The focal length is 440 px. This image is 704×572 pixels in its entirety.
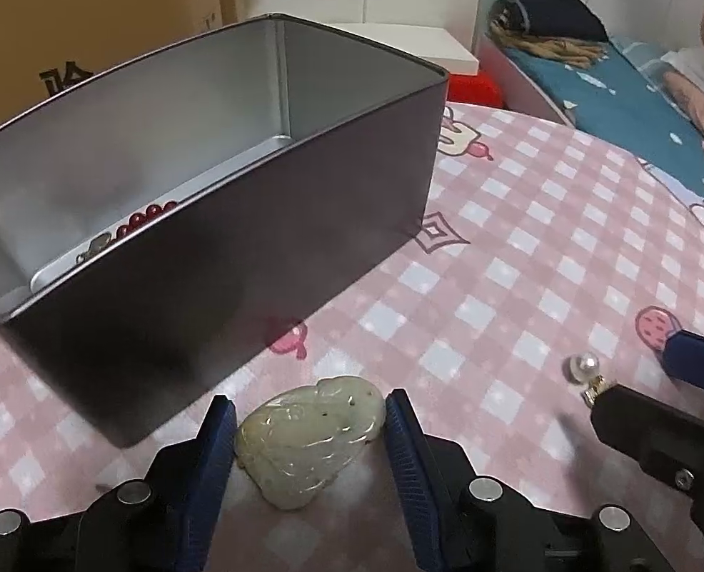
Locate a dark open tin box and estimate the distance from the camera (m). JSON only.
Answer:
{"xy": [243, 285], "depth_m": 0.108}

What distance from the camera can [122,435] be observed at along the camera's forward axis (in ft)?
0.34

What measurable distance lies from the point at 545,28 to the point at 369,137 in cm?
128.5

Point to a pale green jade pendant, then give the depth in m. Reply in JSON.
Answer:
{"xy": [307, 435], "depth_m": 0.113}

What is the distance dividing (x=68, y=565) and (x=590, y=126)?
108.7 cm

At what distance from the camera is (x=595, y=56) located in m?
1.10

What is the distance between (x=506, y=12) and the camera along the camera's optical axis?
108.2 centimetres

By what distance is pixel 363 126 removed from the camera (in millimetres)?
108

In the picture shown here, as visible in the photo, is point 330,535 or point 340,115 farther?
point 340,115

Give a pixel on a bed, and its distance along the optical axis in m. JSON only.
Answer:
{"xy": [629, 102], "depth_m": 0.996}

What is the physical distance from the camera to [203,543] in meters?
0.07

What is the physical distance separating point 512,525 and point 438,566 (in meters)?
0.01

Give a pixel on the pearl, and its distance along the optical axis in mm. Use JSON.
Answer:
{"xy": [585, 367], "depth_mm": 135}

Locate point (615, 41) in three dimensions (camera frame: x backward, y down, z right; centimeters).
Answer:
(-128.2, -93.5, 103.5)

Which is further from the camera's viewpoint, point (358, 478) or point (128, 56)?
point (128, 56)

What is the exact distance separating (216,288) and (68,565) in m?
0.07

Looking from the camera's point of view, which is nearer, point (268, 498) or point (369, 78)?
point (268, 498)

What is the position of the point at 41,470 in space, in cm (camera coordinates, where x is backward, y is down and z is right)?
(-10.5, 5.8, -9.7)

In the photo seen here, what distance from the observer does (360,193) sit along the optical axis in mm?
126

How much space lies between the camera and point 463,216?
0.19 metres

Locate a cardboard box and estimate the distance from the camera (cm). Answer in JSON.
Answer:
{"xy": [86, 21], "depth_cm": 50.7}

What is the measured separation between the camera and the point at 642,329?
156 millimetres
